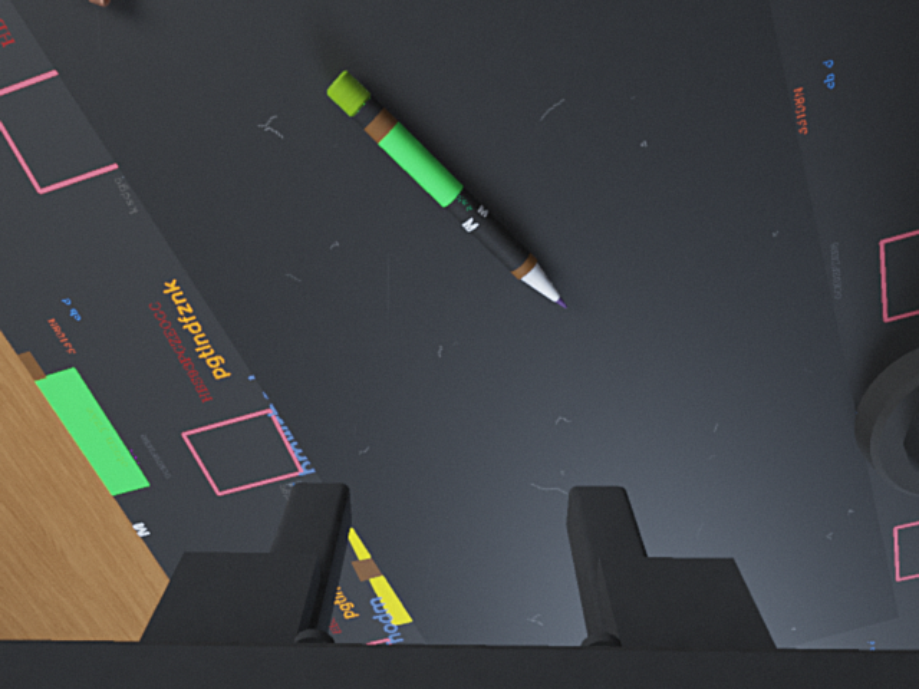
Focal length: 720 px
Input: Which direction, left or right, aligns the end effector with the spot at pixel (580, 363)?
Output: Right.
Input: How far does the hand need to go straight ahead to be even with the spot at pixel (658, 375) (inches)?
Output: 8.7 inches.
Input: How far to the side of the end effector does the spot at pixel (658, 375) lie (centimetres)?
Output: 10.3 centimetres right.
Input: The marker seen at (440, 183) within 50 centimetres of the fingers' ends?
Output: Yes.
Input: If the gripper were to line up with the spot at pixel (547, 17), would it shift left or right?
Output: Right.
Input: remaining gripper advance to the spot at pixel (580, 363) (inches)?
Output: 8.7 inches.
